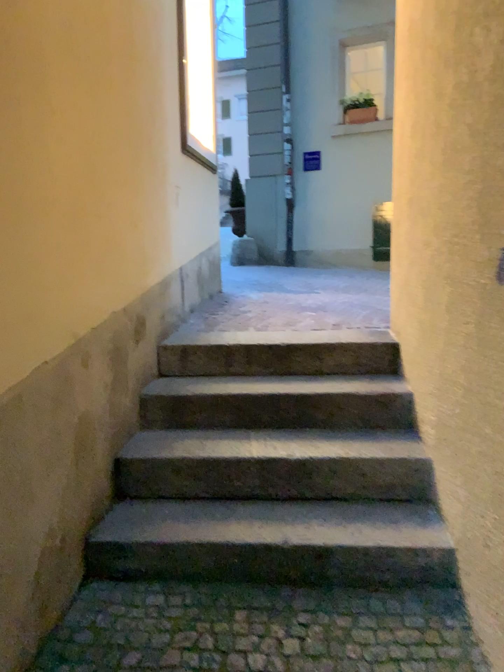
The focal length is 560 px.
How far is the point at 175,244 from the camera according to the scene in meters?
3.21

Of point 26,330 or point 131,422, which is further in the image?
point 131,422

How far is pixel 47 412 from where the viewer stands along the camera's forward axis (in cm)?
166

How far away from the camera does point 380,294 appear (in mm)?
4520

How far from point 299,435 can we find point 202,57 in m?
2.42

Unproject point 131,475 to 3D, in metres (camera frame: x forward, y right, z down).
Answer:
(2.31, -0.49, 0.60)

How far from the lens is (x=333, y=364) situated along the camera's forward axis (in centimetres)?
283

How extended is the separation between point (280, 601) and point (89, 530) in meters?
0.73

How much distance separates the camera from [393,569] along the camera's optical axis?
1.89m

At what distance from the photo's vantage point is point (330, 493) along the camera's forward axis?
2219 millimetres

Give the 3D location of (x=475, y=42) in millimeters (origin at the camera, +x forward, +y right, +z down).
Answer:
(1699, 682, -872)

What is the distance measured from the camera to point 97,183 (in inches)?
80.8

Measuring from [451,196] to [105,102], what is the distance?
4.36ft

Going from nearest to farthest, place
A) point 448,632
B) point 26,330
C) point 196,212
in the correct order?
point 26,330, point 448,632, point 196,212

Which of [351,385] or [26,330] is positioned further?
[351,385]

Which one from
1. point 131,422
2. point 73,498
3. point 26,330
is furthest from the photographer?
point 131,422

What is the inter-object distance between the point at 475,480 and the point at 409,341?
40.3 inches

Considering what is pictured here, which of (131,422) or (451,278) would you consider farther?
(131,422)

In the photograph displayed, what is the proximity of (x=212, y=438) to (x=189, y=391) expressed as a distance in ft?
1.01

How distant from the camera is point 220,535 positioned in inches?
79.9

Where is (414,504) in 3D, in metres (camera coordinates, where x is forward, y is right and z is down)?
(2.16, 0.63, 0.68)

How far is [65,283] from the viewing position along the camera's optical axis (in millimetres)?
1807

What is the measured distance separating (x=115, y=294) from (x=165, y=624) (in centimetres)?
122
